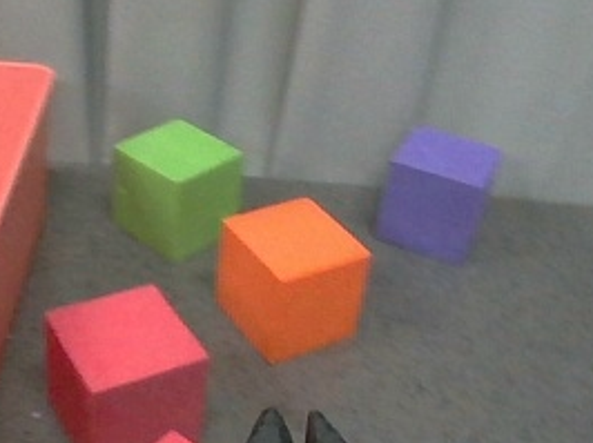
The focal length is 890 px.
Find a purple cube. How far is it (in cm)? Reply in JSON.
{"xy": [444, 172], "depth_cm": 56.7}
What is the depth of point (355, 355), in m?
0.52
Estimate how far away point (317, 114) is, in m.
0.63
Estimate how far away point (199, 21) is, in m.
0.60
